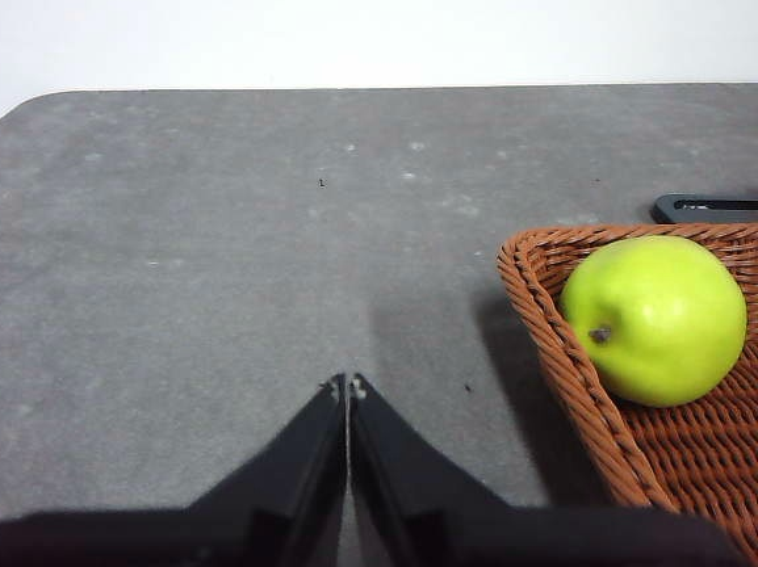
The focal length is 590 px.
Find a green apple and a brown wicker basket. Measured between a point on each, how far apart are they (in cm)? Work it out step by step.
Green apple: pixel (654, 309), depth ≈ 23.2 cm
Brown wicker basket: pixel (686, 457), depth ≈ 24.4 cm
Gap in the image plane ≈ 6.4 cm
Depth gap = 24.4 - 23.2 = 1.2 cm
Total distance = sqrt(gap in the image plane^2 + depth gap^2) = sqrt(6.4^2 + 1.2^2) = 6.5 cm
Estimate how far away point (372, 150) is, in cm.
57.2
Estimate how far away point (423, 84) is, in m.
0.744
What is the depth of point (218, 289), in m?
0.372
